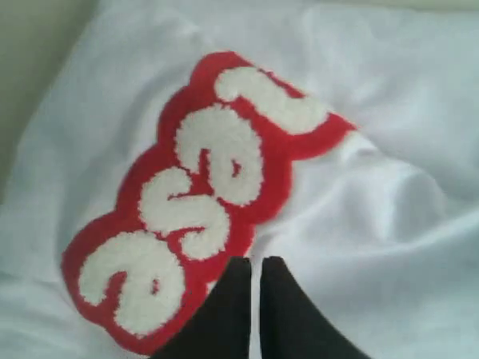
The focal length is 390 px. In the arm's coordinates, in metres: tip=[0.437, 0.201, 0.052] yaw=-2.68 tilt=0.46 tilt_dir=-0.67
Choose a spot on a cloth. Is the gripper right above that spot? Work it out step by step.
Cloth: pixel (416, 201)
Going straight down, the gripper lands at: (281, 251)
Error right in the picture ≈ 0.062 m
Error up in the picture ≈ 0.025 m
Picture right, in the arm's axes = (cos(yaw), sin(yaw)) = (cos(-2.68), sin(-2.68)) = (-0.895, -0.445)
Picture up, in the arm's axes = (-sin(yaw), cos(yaw)) = (0.445, -0.895)
Move = error right · picture right + error up · picture up = 0.062 · (-0.895, -0.445) + 0.025 · (0.445, -0.895) = (-0.044, -0.050) m
Target = tip + move = (0.437, 0.201) + (-0.044, -0.050) = (0.393, 0.151) m
Distance to move = √((-0.044)² + (-0.050)²) = 0.067 m
Lined up (within 0.02 m)? 0.067 ≥ 0.02, so no
